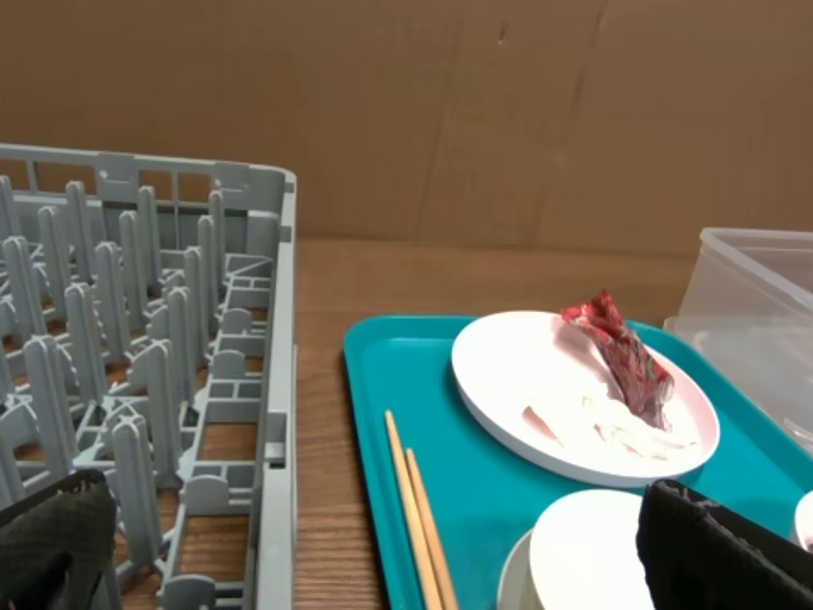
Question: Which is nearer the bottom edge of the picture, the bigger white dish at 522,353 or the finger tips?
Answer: The finger tips

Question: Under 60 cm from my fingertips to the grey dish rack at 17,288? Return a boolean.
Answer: True

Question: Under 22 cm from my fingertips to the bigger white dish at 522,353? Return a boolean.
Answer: False

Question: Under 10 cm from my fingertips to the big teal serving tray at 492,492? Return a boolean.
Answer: False

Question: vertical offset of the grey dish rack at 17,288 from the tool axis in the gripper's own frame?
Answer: Down by 6.9 cm

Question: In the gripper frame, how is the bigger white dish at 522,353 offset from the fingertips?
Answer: Right by 11.3 cm, then down by 15.3 cm, then forward by 30.6 cm

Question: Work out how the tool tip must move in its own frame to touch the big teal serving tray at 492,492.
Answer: Right by 6.6 cm, then down by 16.7 cm, then forward by 17.0 cm

